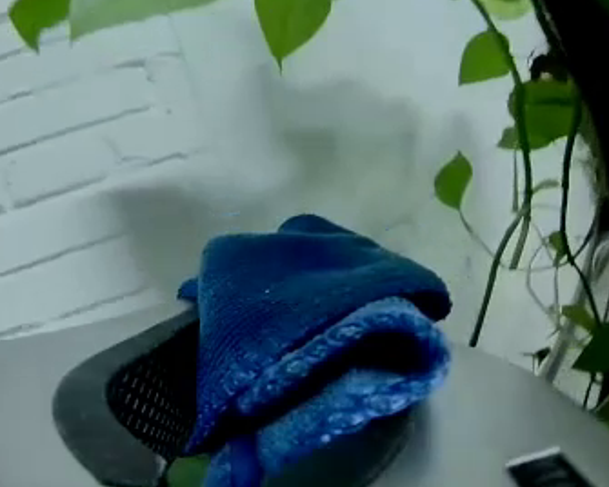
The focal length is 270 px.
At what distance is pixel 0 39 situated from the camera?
147 millimetres

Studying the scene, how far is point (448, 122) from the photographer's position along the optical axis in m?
0.535

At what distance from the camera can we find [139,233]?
0.281 metres

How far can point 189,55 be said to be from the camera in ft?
0.912

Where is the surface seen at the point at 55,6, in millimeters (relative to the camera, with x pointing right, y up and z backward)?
(-94, 86, -51)

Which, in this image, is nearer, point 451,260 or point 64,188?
point 64,188

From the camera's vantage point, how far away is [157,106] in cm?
26.9

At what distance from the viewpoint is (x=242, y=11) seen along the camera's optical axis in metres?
0.304

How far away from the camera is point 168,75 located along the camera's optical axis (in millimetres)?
269

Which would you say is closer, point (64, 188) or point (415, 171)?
point (64, 188)

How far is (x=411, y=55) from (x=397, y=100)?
0.442 ft

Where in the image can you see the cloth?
(306, 337)

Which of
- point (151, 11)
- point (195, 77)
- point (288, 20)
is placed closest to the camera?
point (151, 11)

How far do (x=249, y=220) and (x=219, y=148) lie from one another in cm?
10.0

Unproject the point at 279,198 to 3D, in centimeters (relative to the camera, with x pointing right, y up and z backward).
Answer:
(-3.2, 5.7, -36.1)

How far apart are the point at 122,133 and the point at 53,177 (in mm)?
97

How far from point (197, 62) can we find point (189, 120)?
0.085m

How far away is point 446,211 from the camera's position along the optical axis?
1.776 ft
